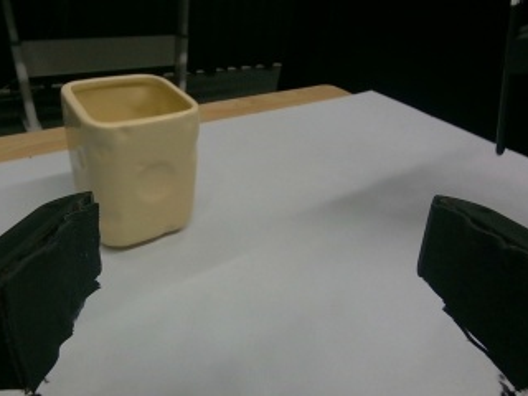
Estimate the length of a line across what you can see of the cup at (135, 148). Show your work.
Physical size ≈ 13.2 cm
Edge pixels: (126, 76), (147, 239)
Size in the image = √((147 − 126)² + (239 − 76)²) = 164 px
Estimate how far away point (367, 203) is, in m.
0.38
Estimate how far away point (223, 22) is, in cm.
227.3
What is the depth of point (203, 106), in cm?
58.6
